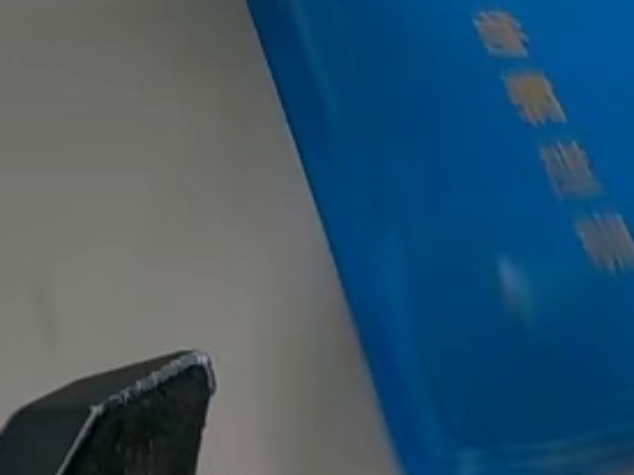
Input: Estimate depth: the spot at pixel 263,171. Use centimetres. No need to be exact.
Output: About 18 cm
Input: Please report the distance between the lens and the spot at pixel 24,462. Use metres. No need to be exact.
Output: About 0.07 m
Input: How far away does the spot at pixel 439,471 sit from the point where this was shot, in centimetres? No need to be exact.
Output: About 14 cm
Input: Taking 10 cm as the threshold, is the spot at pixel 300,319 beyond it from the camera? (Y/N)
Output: Y
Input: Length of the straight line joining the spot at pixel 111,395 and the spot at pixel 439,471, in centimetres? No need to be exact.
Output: About 7 cm
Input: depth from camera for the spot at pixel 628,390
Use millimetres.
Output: About 138 mm
